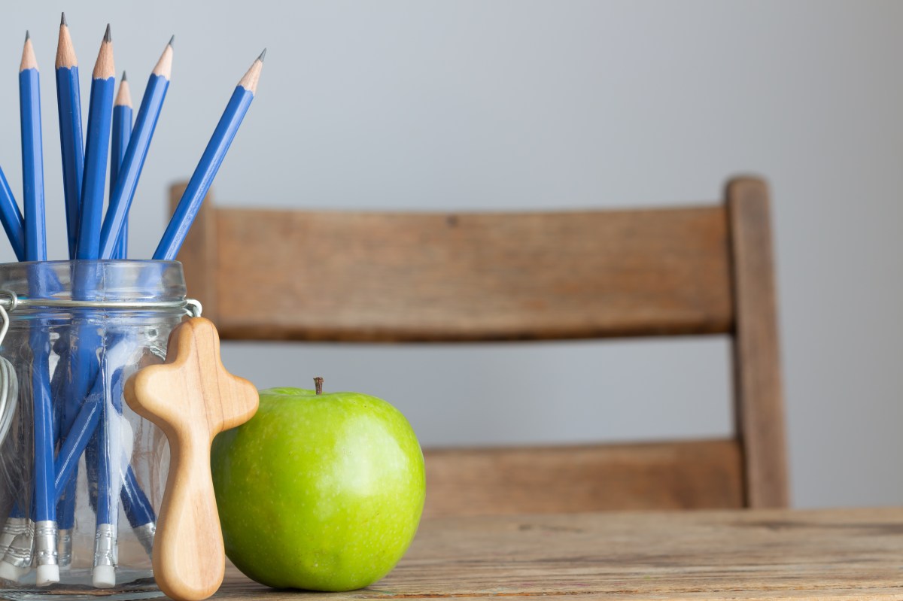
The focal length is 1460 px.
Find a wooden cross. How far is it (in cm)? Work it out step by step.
Position in the image: (190, 437)
Opposite edges: (186, 599), (193, 317)
Size in the image = sqrt((193 - 186)**2 + (599 - 317)**2) = 282 px
Actual size ~ 9.2 cm
Depth = focal length * actual size / size in the image = 1460 * 9.2 / 282 = 47.6 cm
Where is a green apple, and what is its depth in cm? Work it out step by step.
Position in the image: (317, 490)
Opposite edges: (220, 515), (423, 461)
Size in the image = sqrt((423 - 220)**2 + (515 - 461)**2) = 210 px
Actual size ~ 7.4 cm
Depth = focal length * actual size / size in the image = 1460 * 7.4 / 210 = 51.4 cm
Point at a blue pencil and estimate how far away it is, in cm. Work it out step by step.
Position in the image: (37, 335)
Opposite edges: (28, 37), (46, 584)
Size in the image = sqrt((46 - 28)**2 + (584 - 37)**2) = 547 px
Actual size ~ 18.4 cm
Depth = focal length * actual size / size in the image = 1460 * 18.4 / 547 = 49.1 cm
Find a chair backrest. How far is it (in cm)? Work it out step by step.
Position in the image: (527, 305)
Opposite edges: (184, 247), (780, 382)
Size in the image = sqrt((780 - 184)**2 + (382 - 247)**2) = 611 px
Actual size ~ 44.8 cm
Depth = focal length * actual size / size in the image = 1460 * 44.8 / 611 = 107.1 cm
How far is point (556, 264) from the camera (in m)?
1.096
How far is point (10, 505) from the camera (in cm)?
49.3
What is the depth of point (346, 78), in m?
1.273
